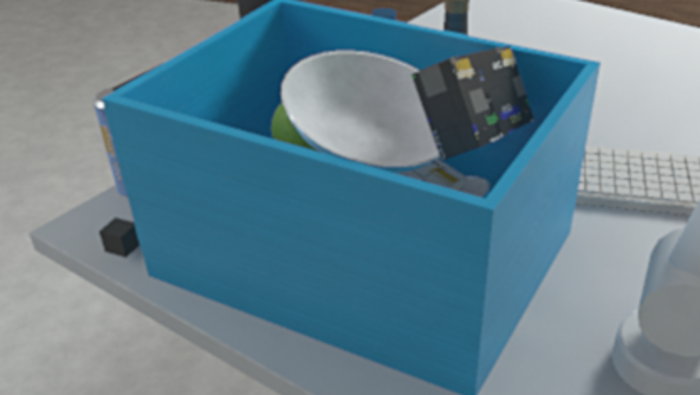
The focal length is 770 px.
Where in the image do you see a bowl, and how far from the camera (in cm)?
(360,110), 84.6 cm

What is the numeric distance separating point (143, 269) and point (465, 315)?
410mm

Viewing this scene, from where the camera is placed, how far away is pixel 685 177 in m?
0.989

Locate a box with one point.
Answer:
(472, 100)

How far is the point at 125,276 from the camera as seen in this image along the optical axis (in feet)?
2.907

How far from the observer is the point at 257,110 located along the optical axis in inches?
38.36

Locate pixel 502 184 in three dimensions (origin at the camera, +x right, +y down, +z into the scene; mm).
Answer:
(123, -11, 619)

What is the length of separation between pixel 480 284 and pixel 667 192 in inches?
17.48

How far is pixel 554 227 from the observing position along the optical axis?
0.828 m

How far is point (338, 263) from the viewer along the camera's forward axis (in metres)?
0.711

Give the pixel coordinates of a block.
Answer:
(120, 237)

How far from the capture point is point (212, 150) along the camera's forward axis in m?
0.720

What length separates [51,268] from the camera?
218.9cm

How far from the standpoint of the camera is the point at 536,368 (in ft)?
2.436

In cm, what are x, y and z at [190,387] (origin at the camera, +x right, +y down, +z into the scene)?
(-37.2, 44.4, 179.7)

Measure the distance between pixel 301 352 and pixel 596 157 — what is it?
0.508 meters

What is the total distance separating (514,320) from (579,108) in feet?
0.731
